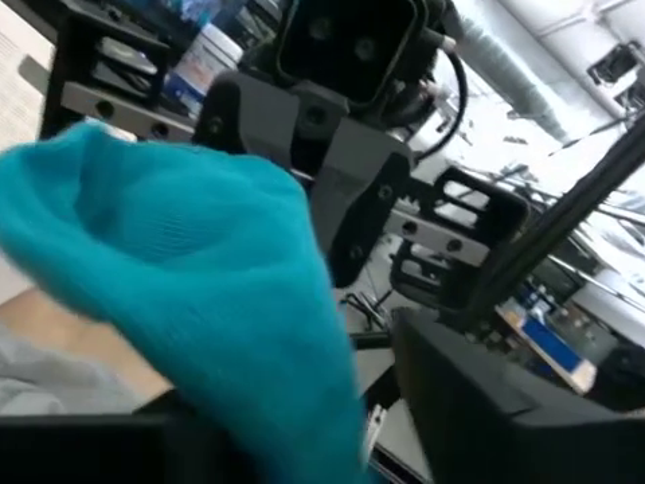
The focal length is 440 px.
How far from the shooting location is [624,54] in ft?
10.435

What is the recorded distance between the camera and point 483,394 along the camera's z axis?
6.4 centimetres

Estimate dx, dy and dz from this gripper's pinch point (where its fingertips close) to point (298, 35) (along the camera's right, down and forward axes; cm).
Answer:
(-1.3, -10.1, 6.0)

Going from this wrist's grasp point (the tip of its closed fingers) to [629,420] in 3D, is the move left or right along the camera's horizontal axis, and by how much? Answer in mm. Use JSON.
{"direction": "right", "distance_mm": 24}

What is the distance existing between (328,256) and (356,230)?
0.047ft

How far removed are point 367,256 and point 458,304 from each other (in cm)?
5.3

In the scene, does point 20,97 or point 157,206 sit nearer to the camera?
point 157,206

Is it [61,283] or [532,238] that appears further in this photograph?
[532,238]

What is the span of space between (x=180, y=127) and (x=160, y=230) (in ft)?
0.333

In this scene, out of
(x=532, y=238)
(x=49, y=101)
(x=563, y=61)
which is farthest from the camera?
(x=563, y=61)

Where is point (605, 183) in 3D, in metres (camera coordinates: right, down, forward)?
(0.349, -0.072, 0.557)

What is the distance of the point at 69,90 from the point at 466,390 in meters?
0.159

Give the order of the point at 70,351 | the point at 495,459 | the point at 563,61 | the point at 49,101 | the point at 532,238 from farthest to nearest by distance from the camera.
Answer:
the point at 563,61 → the point at 532,238 → the point at 70,351 → the point at 49,101 → the point at 495,459

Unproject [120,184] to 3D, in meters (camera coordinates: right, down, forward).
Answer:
(-0.038, -0.011, 0.079)

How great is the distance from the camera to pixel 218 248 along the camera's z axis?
0.074 metres

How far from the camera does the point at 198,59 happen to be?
106.0 centimetres

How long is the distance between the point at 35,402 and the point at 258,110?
1.018 feet

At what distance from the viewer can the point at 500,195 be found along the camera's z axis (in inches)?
7.50

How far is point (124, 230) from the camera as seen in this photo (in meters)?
0.074

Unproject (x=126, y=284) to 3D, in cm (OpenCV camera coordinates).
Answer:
(-3.0, 0.6, 6.4)

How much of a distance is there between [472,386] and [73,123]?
16.1 cm

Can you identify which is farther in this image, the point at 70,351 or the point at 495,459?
the point at 70,351

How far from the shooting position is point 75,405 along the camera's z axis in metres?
0.336

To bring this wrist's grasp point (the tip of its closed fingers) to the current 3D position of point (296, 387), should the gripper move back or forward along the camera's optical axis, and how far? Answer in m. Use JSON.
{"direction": "back", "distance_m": 0.038}

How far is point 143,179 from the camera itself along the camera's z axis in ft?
0.262

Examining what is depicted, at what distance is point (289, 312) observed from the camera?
72 millimetres

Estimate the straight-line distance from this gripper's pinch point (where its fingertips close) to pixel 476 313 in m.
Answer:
0.550
